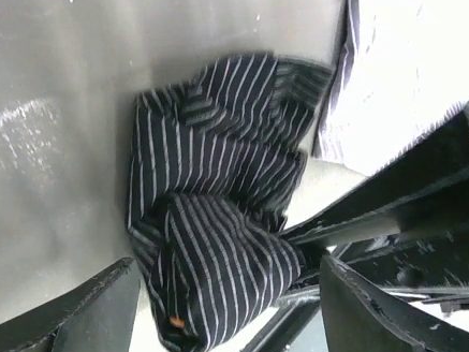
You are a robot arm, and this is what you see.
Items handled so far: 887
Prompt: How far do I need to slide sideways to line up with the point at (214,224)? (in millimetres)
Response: Left by 5 millimetres.

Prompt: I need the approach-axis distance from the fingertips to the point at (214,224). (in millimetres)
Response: 23 millimetres.

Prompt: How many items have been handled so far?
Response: 887 items

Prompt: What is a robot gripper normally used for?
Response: It is used for grasping and moving objects.

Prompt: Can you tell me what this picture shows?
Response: A crumpled dark fabric item with thin light stripes lies on a smooth grey surface beside black gripper parts, with a pale cloth-like item near the top right.

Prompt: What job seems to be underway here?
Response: The gripper seems to be handling a piece of striped fabric.

